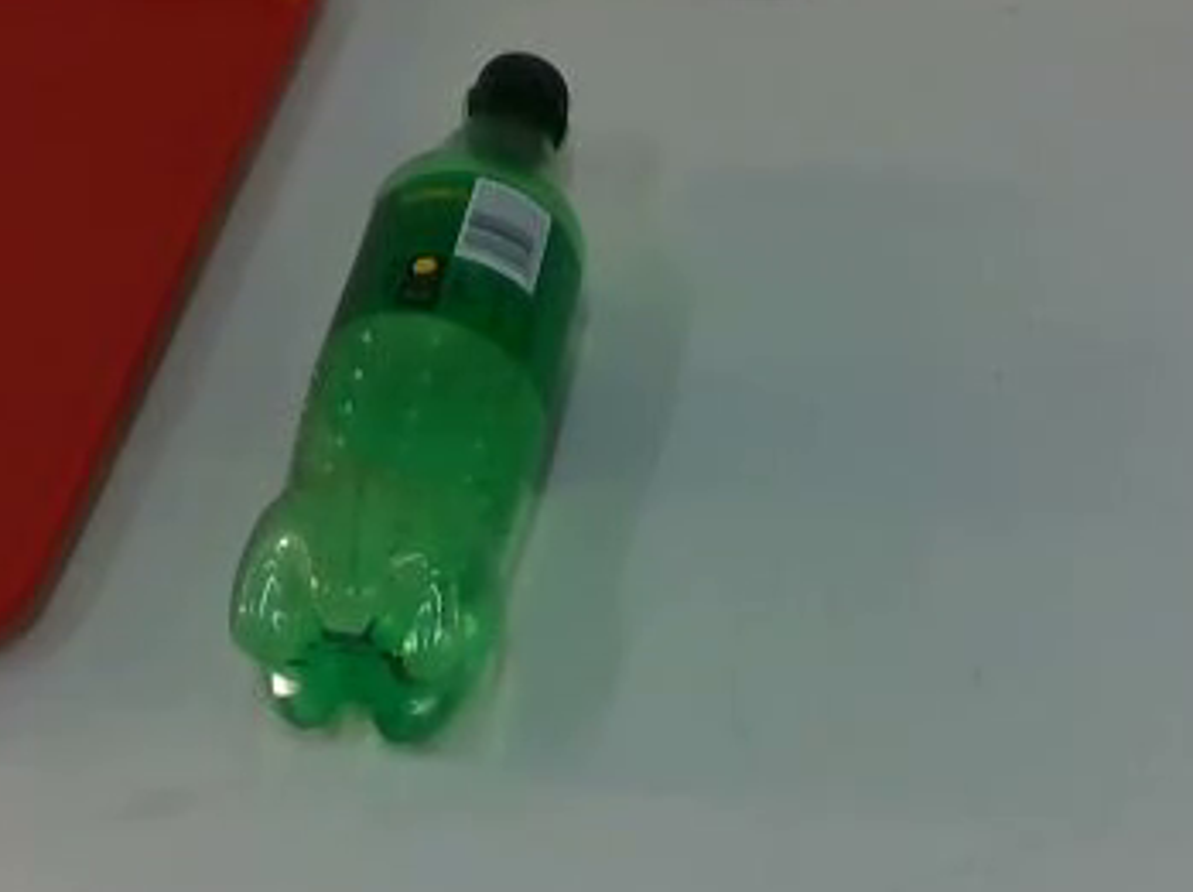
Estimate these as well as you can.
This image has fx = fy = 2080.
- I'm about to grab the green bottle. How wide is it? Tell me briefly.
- It's about 6.1 centimeters across.
